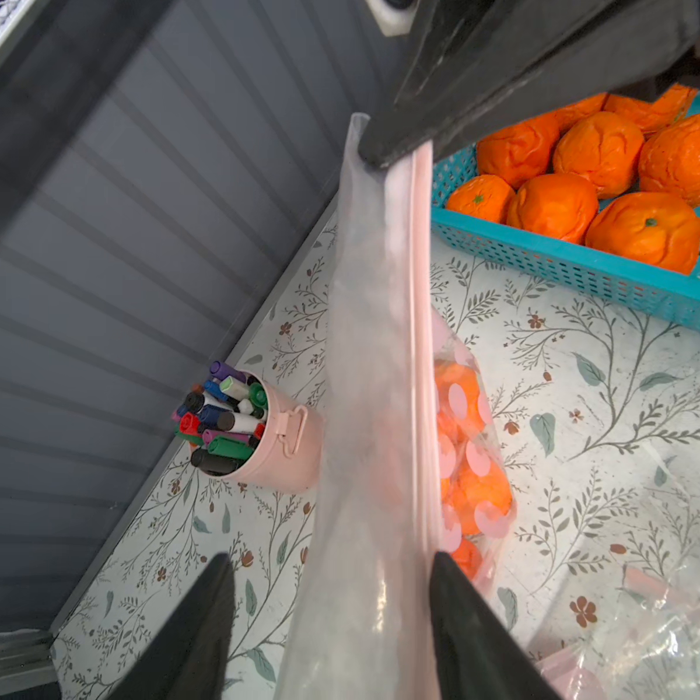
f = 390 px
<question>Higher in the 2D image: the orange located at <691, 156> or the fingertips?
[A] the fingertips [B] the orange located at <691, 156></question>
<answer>B</answer>
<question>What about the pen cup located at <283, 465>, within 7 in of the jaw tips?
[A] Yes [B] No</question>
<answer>B</answer>
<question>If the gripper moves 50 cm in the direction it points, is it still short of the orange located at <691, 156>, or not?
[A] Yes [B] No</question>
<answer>B</answer>
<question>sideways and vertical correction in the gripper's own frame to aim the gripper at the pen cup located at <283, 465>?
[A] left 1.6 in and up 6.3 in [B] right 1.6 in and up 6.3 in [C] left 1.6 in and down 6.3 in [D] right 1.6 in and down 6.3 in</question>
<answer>C</answer>
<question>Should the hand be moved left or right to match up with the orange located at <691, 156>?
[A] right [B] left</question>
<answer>A</answer>
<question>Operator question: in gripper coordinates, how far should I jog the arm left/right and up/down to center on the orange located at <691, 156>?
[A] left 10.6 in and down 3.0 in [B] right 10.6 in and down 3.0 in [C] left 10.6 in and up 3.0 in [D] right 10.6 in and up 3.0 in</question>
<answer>D</answer>
